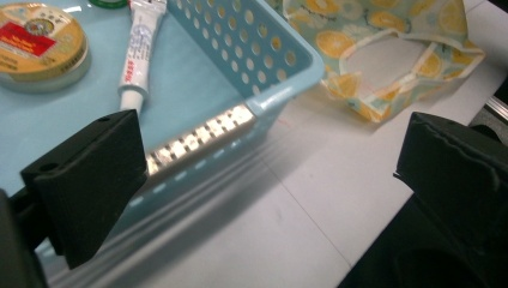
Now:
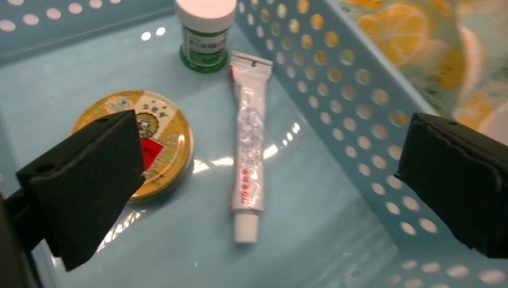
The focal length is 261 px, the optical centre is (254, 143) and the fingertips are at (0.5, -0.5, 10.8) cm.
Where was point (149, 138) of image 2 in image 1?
[45, 36]
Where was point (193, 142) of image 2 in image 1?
[88, 45]
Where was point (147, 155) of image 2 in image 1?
[41, 46]
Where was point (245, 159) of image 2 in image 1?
[131, 55]
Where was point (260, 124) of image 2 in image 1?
[149, 35]
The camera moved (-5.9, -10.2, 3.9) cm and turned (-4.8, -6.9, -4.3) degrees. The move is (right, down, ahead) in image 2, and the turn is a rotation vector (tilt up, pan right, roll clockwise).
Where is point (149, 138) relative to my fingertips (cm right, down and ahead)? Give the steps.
In image 1: (45, 36)
Lens distortion: small
Corrected for the turn = (45, 36) rotated by (4.8, 6.9, 4.3) degrees = (94, 6)
Parallax in y = 6 - 138 = -132 px
Pixels from centre = 6 - 143 = -137 px
Depth = (focal length · move down - pixels from centre · move ahead) / parallax = (261 · (-10.2) - (-137) · 3.9) / (-132) = (-2662.2 - (-534.3)) / (-132) = -2127.9 / (-132) = 16.1 cm
Right of the camera = (x - centre x) · depth / focal length = (149 - 254) · 16.1 / 261 = -6.5 cm
Down from the camera = (y - centre y) · depth / focal length = (138 - 143) · 16.1 / 261 = -0.3 cm
From the fingertips = (right, down, depth) - fingertips = (-6.5, -0.3, 16.1) - (0.5, -0.5, 10.8) = (-7.0, 0.2, 5.3) cm
Between the fingers? no
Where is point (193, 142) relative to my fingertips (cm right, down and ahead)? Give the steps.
In image 1: (88, 45)
Lens distortion: small
Corrected for the turn = (88, 45) rotated by (4.8, 6.9, 4.3) degrees = (132, 16)
Parallax in y = 16 - 142 = -126 px
Pixels from centre = 16 - 143 = -127 px
Depth = (focal length · move down - pixels from centre · move ahead) / parallax = (261 · (-10.2) - (-127) · 3.9) / (-126) = (-2662.2 - (-495.3)) / (-126) = -2166.9 / (-126) = 17.2 cm
Right of the camera = (x - centre x) · depth / focal length = (193 - 254) · 17.2 / 261 = -4.0 cm
Down from the camera = (y - centre y) · depth / focal length = (142 - 143) · 17.2 / 261 = -0.1 cm
From the fingertips = (right, down, depth) - fingertips = (-4.0, -0.1, 17.2) - (0.5, -0.5, 10.8) = (-4.5, 0.4, 6.4) cm
Between the fingers? no
